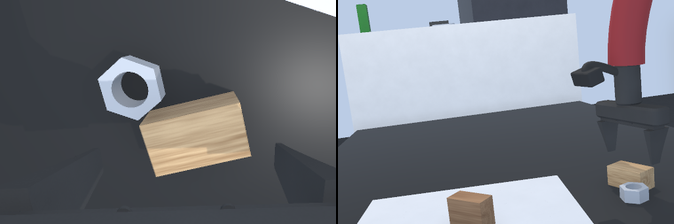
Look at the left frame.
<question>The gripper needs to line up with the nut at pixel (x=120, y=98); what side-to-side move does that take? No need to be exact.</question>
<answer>Should be 51 mm left.</answer>
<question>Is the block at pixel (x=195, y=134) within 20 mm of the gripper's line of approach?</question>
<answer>yes</answer>
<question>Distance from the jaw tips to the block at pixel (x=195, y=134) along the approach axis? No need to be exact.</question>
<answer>Close to 17 mm.</answer>
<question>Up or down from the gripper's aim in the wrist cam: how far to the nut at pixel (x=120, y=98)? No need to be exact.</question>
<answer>Jog 26 mm up.</answer>
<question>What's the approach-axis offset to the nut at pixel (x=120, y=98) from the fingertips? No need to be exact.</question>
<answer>About 40 mm, forward only.</answer>
